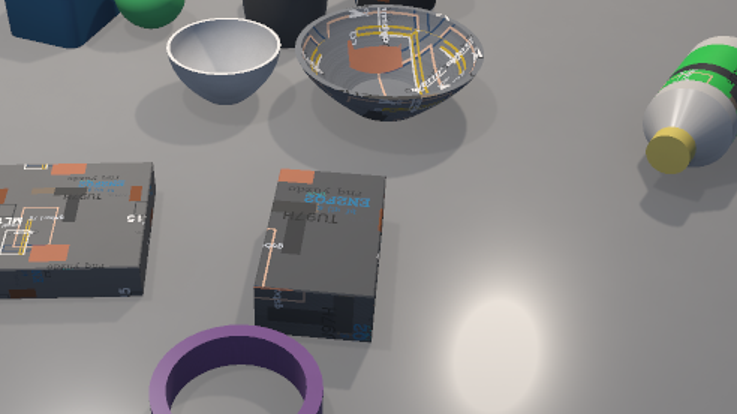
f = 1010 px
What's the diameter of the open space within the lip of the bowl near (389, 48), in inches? 5 in.
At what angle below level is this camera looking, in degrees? 38°.
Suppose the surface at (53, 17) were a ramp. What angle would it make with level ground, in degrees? 90°.
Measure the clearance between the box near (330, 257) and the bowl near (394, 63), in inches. 3 in.
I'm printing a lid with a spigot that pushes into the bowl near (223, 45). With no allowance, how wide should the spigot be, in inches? 3 in.
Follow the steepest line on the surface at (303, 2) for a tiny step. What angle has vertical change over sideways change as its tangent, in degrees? 88°.
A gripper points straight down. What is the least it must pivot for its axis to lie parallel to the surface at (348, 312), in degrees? 0°.
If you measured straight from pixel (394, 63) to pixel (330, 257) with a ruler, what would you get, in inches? 11 in.
